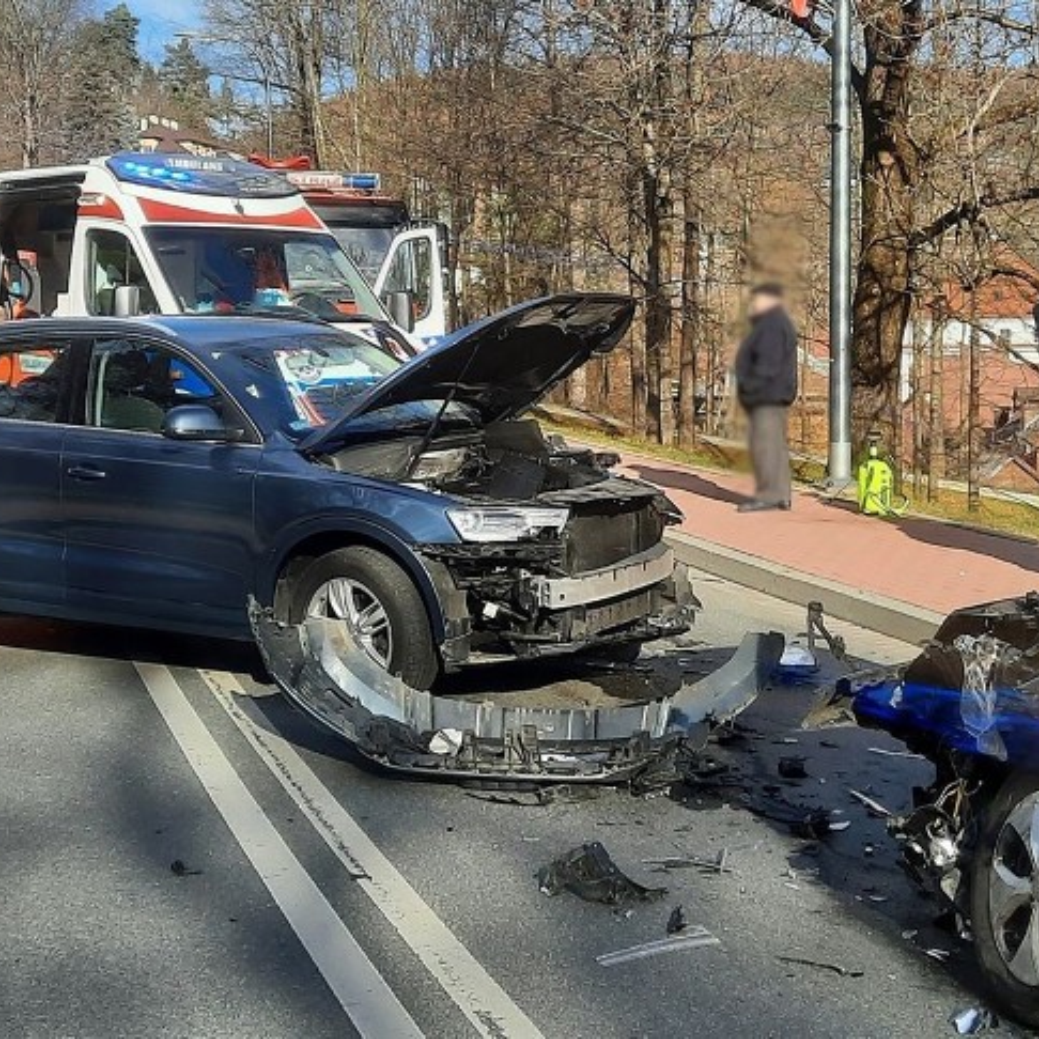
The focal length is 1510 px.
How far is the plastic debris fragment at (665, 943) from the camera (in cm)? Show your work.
Opposite edges: (596, 958), (714, 934)
Real size ≈ 35.7 cm
Size in pixels = √((714 − 596)² + (958 − 934)²) = 120 px
Distance = focal length × real size / size in pixels = 1510 × 35.7 / 120 = 449.2 cm
